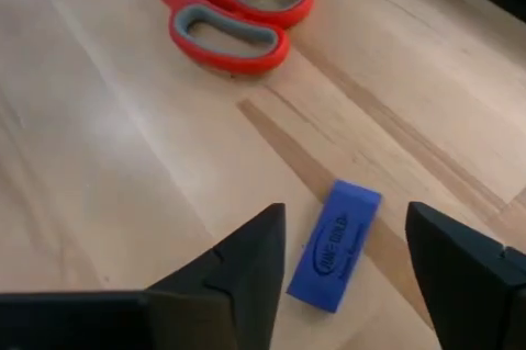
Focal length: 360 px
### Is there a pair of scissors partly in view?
Yes, at the top.

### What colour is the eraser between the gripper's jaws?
The eraser is blue.

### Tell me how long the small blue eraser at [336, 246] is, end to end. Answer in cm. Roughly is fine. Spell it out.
five centimetres

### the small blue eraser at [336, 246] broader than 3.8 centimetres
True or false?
false

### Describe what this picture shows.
A gripper's two dark jaws are on either side of an eraser on a wooden surface, with scissor handles partly visible at the top.

